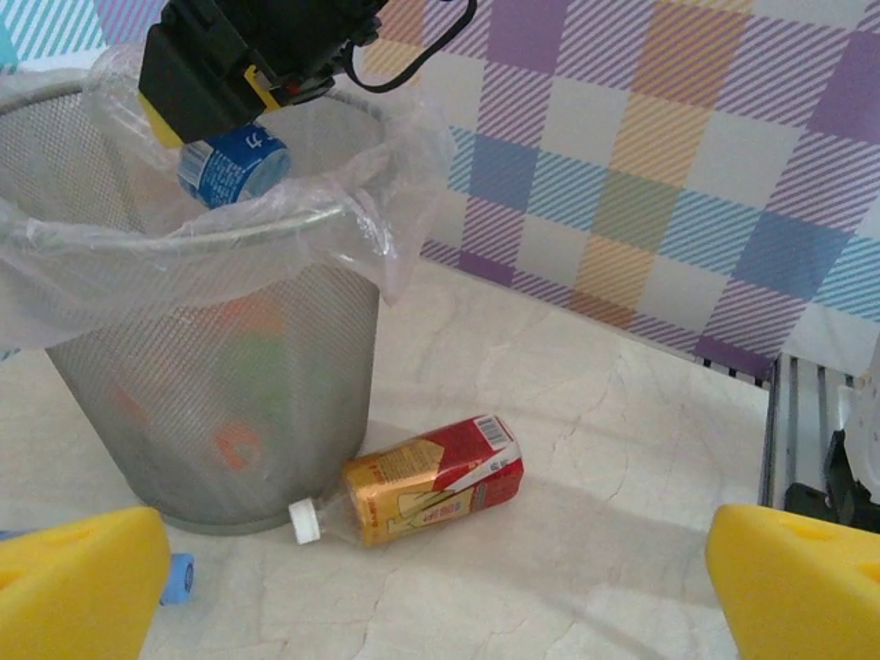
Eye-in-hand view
Would a rule saying the gripper must be to the left of the white cap at (304, 514), in the camera's view, be satisfied? -> no
If the bin at (227, 404) were pushed sideways toward the image's nearest edge, would it go left or right? -> left
